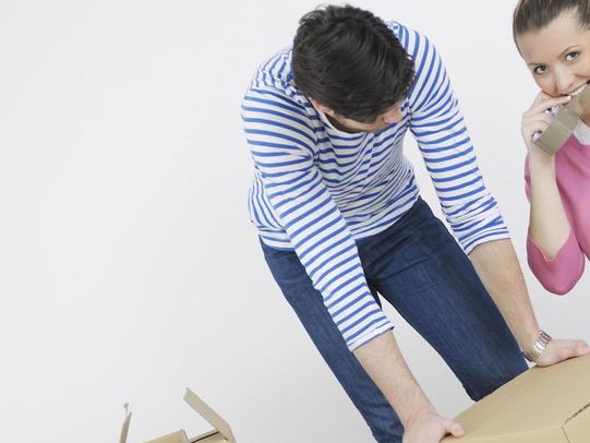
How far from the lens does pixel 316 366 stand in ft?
9.76

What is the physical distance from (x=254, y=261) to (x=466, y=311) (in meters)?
0.92

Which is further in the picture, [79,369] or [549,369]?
[79,369]

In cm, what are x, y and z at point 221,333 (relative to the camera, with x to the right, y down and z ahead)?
(-17, 26, 298)

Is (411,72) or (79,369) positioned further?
(79,369)

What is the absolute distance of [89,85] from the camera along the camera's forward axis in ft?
9.73

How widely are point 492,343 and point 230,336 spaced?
100cm

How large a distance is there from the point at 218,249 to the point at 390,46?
4.44ft

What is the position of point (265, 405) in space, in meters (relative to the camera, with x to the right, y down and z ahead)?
(-0.07, 0.44, 3.01)

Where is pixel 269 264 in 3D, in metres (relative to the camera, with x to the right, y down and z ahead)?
(-0.04, 0.07, 2.14)

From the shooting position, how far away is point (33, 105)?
2.99 meters

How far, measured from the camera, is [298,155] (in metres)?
1.88

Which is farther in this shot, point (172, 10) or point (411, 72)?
point (172, 10)

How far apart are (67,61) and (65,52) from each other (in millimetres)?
20

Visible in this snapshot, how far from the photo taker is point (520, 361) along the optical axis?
212 cm

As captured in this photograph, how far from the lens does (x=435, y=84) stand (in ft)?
6.34

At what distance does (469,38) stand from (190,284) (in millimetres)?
854

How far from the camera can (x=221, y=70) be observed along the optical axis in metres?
2.91

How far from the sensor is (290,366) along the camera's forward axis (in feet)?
9.79

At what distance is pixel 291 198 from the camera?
1871 millimetres

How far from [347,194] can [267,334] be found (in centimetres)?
97
